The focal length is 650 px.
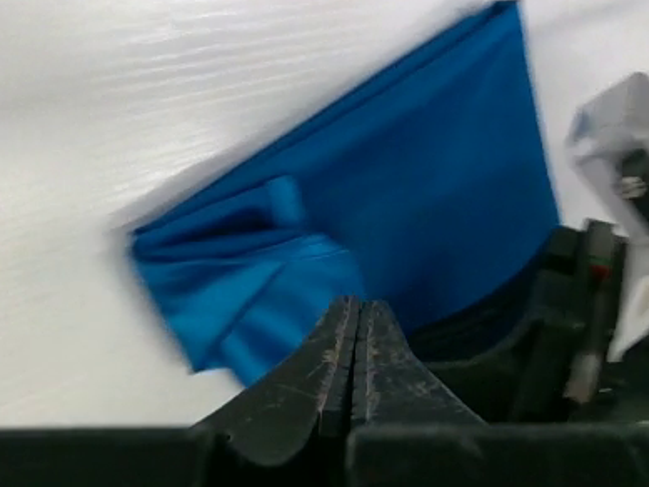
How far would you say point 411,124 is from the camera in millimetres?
273

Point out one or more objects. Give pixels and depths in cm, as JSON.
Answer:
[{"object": "napkin", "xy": [399, 187], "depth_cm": 28.2}]

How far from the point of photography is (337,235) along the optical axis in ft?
0.896

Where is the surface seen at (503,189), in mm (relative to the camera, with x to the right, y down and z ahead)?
(88, -27, 315)

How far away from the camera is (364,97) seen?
257 mm

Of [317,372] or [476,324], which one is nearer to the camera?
[317,372]

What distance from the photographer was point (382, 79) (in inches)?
10.22

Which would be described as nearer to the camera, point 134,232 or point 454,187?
point 134,232

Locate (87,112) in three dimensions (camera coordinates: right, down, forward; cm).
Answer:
(-7.3, -4.1, 21.0)

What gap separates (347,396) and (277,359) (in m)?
0.188

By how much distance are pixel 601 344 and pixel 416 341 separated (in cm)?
8.2

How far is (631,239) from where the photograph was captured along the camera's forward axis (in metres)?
0.189

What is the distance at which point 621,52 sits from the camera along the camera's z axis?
33.1cm

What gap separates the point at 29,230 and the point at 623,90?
18.8 cm

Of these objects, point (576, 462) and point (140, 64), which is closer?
point (576, 462)

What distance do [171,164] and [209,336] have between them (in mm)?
68

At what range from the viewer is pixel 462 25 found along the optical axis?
0.890ft

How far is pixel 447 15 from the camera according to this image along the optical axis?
10.49 inches
